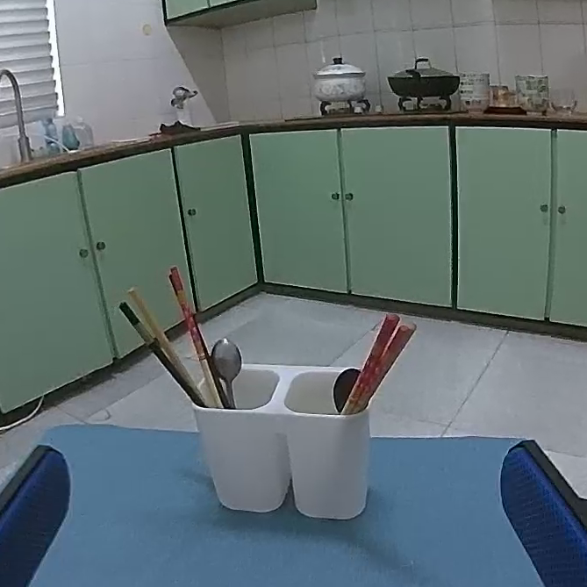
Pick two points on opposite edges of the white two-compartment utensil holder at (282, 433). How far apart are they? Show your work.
Actual size: about 14.3 cm
Edge pixels: (201, 438), (368, 444)
Size in pixels = sqrt((368 - 201)^2 + (444 - 438)^2) = 167 px
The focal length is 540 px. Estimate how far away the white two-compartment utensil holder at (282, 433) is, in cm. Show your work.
Distance from the camera = focal length * actual size / size in pixels = 540 * 14.3 / 167 = 46.2 cm
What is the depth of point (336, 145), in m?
2.081
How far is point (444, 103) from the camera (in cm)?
206.1
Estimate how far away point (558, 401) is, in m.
1.426
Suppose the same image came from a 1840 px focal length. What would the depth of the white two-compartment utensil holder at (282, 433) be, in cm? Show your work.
Distance from the camera = focal length * actual size / size in pixels = 1840 * 14.3 / 167 = 157.6 cm
